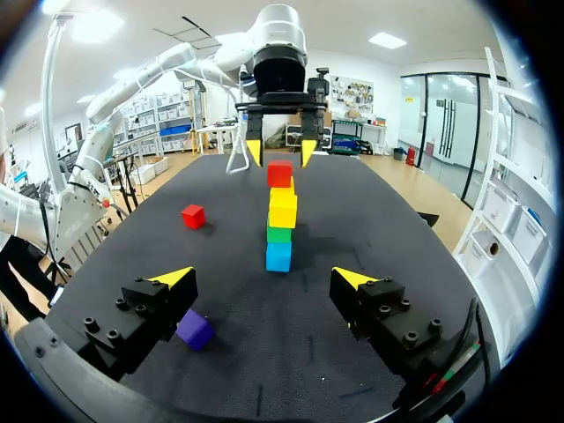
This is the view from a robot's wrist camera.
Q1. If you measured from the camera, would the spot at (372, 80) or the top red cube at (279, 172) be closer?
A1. The top red cube at (279, 172).

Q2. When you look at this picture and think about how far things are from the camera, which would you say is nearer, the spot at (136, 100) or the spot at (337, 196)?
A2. The spot at (337, 196).

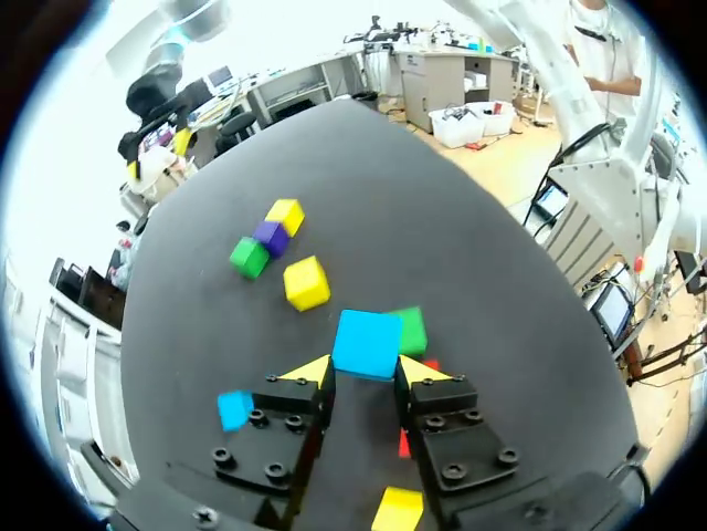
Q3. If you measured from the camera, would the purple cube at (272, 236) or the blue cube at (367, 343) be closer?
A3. The blue cube.

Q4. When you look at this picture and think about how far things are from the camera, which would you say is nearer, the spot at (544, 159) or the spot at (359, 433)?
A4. The spot at (359, 433).

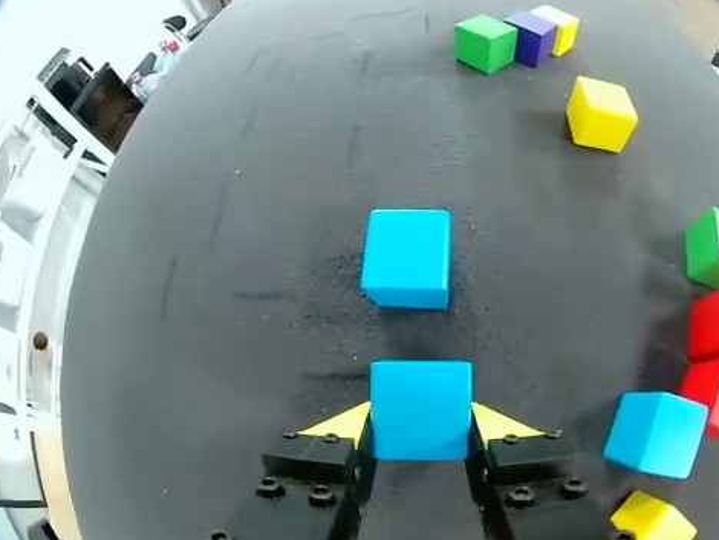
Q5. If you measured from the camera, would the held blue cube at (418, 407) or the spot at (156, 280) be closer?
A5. The held blue cube at (418, 407).

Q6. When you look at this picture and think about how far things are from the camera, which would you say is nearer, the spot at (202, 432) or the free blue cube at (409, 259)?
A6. The free blue cube at (409, 259).

